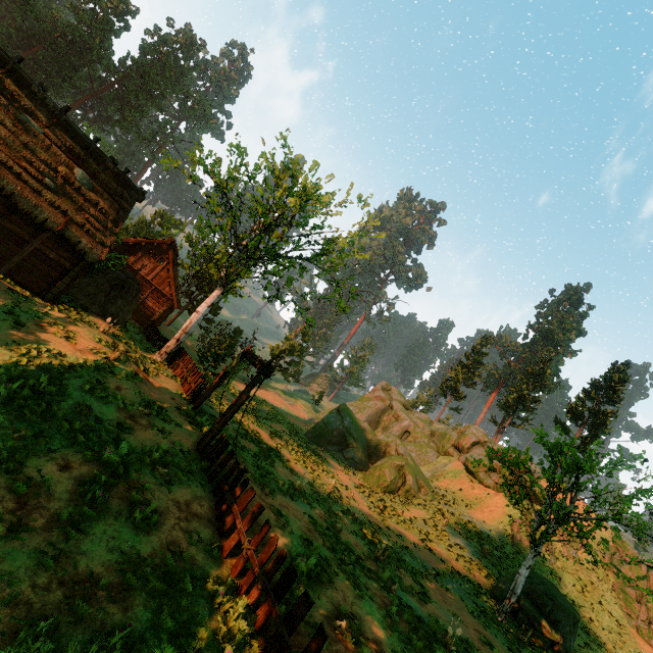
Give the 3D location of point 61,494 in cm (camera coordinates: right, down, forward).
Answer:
(-549, 348, 677)

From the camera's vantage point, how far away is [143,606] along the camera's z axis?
5.39 metres

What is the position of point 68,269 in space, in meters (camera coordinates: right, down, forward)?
(-13.19, -2.90, 16.72)

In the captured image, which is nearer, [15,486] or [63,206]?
[15,486]

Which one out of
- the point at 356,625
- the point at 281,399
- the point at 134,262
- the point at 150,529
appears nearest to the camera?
the point at 150,529

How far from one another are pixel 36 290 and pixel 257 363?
1250 cm

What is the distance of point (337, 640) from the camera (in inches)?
294

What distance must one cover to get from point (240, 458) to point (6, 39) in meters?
82.1

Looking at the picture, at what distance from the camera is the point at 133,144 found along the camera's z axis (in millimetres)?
75188

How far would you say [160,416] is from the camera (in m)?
11.4

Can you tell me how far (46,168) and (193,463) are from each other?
1580 centimetres

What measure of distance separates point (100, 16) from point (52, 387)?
76099 mm

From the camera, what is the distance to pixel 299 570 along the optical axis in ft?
29.3

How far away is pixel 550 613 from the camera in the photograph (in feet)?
52.7

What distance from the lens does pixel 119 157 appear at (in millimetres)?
66312

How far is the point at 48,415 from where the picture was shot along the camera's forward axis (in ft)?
28.5

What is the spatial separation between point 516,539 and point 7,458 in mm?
33404

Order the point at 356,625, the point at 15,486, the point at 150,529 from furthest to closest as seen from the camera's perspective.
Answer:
1. the point at 356,625
2. the point at 150,529
3. the point at 15,486

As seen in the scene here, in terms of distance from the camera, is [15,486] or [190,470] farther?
[190,470]

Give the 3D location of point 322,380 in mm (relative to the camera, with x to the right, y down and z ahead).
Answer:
(-855, 12828, 78188)

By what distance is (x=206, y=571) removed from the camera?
21.9 feet

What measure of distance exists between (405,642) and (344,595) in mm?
2024
